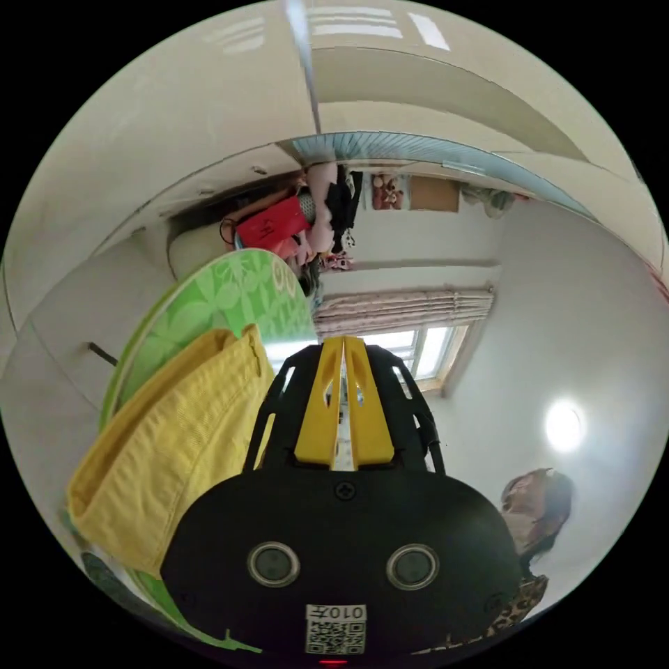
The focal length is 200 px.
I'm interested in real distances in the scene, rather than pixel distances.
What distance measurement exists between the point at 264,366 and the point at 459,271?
261.1cm

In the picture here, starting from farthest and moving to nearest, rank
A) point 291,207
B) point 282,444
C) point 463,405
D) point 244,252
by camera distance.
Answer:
point 463,405 → point 291,207 → point 244,252 → point 282,444

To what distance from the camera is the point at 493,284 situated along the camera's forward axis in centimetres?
215.0

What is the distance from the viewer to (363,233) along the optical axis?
6.199 feet

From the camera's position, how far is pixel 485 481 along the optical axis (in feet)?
6.933

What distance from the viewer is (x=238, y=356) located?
0.192 m

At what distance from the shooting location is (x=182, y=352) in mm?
147

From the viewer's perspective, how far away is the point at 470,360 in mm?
2888

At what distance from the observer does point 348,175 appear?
0.744m

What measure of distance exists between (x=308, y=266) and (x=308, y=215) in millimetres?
823

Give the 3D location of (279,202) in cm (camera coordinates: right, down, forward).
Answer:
(-27.0, -66.3, 77.2)

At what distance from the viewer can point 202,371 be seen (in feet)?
0.468

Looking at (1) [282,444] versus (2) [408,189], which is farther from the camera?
(2) [408,189]

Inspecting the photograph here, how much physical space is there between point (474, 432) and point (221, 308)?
12.626ft

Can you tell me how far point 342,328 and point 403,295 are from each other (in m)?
0.831

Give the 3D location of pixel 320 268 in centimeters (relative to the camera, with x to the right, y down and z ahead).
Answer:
(-16.7, -78.4, 201.8)

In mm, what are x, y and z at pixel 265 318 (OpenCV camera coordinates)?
(-138, -46, 364)

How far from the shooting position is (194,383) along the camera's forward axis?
133mm

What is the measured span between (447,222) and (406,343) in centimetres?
208.7

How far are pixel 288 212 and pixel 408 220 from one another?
157.7 centimetres

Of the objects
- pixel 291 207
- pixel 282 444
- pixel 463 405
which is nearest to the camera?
pixel 282 444

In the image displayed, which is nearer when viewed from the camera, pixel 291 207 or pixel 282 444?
pixel 282 444

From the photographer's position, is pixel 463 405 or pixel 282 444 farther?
pixel 463 405
